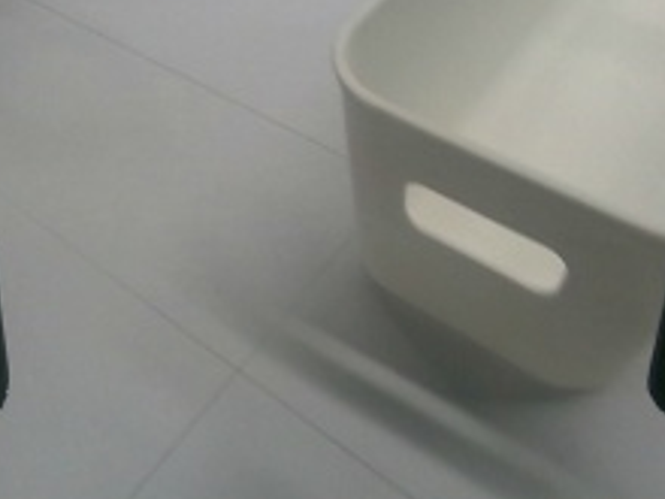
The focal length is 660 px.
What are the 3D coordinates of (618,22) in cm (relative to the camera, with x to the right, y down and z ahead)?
(12.0, -9.6, 28.7)

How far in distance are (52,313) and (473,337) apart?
14.4cm

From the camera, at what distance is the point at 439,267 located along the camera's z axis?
184 mm

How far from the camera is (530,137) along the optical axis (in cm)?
25.8

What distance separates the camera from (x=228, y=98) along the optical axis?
0.280 metres

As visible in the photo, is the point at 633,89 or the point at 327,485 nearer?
the point at 327,485

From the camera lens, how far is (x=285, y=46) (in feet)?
0.972

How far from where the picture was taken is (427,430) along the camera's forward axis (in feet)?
0.663

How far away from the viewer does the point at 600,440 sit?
200 millimetres

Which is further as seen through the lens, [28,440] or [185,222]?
[185,222]

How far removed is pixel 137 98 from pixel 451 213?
14.6 centimetres

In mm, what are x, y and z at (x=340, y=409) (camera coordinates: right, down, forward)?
(2, 49, 207)

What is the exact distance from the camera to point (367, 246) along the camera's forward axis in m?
0.205

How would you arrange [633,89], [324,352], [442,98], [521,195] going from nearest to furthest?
1. [521,195]
2. [324,352]
3. [442,98]
4. [633,89]

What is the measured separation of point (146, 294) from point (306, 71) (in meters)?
0.123

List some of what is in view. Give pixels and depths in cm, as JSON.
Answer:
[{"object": "long white bin", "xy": [606, 95], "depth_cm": 26.7}]

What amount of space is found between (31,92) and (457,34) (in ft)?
0.631

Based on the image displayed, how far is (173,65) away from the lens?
0.962 feet
